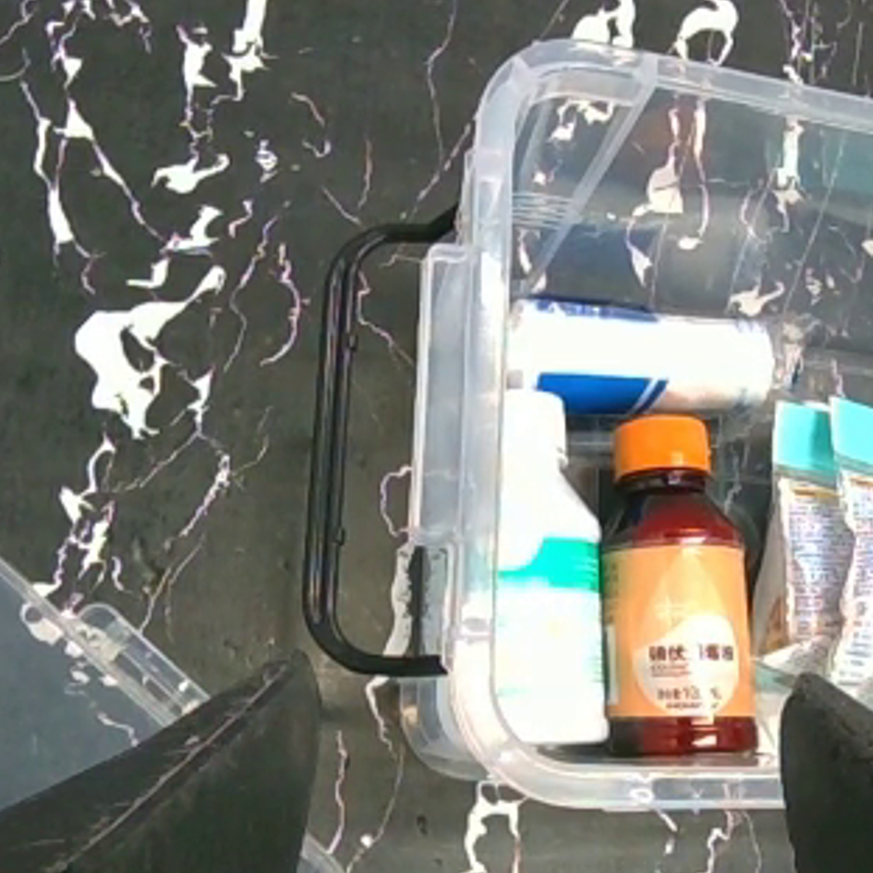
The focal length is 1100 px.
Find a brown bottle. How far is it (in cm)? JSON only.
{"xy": [672, 549], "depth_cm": 30.9}
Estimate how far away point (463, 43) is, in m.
0.37
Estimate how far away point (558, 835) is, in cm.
32.9
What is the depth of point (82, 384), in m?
0.32
